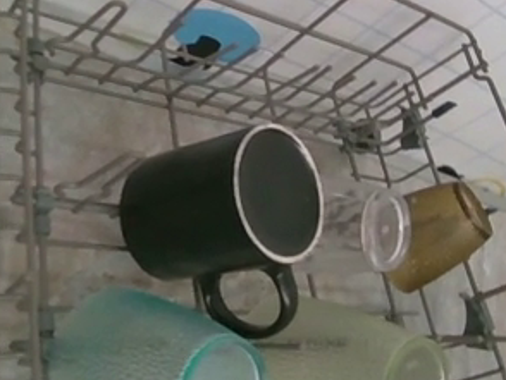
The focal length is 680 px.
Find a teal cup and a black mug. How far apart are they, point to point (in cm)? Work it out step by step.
Teal cup: pixel (157, 370), depth ≈ 30.0 cm
Black mug: pixel (217, 202), depth ≈ 35.6 cm
Offset in the image plane ≈ 7.3 cm
Depth offset = 35.6 - 30.0 = 5.6 cm
Straight-line distance = √(offset in the image plane² + depth offset²) = √(7.3² + 5.6²) = 9.2 cm
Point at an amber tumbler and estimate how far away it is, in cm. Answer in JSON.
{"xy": [432, 232], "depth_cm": 50.4}
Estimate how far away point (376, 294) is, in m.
0.581
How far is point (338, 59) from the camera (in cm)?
64.7
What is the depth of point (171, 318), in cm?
33.1
